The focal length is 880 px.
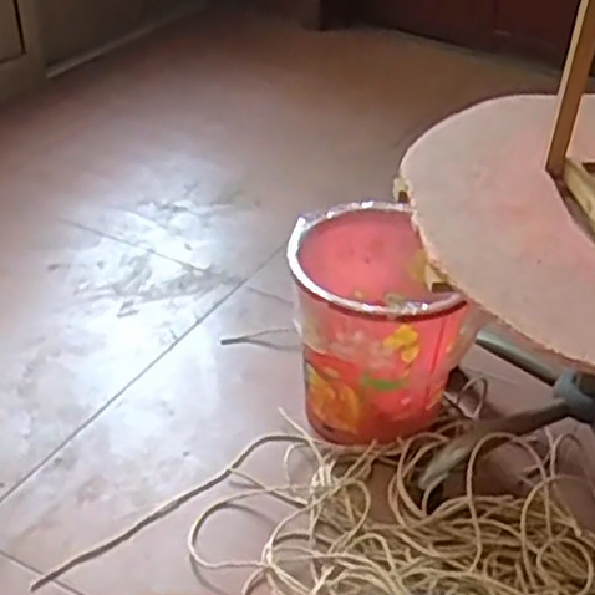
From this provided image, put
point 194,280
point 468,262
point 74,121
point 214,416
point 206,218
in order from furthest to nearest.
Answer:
point 74,121
point 206,218
point 194,280
point 214,416
point 468,262

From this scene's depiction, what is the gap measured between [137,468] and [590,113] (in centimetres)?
75.4

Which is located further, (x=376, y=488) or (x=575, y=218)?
(x=376, y=488)

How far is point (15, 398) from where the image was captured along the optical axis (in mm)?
1237

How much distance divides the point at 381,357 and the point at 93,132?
3.343 feet

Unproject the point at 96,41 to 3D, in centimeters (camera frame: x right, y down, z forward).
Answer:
(-41.3, -52.9, 188.6)

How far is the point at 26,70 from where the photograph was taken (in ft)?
5.926

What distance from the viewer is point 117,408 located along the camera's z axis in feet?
4.053

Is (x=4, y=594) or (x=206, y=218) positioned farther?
(x=206, y=218)

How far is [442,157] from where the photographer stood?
102.1 cm

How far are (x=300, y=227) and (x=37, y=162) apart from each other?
85.9 cm

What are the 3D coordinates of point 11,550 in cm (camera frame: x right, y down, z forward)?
(-33.0, 29.5, 105.2)

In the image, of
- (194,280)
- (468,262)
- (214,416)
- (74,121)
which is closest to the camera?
(468,262)

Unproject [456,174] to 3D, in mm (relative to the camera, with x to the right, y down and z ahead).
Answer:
(178, -138, 983)

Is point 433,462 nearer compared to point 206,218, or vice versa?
point 433,462

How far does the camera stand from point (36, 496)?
1113mm

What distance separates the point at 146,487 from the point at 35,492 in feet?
0.435

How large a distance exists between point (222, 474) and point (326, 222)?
353mm

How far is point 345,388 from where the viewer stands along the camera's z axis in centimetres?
111.2

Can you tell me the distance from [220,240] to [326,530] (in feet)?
2.072

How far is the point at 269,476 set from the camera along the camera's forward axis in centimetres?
113.2

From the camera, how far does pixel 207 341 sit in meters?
1.344

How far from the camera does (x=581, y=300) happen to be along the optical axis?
83.2 cm
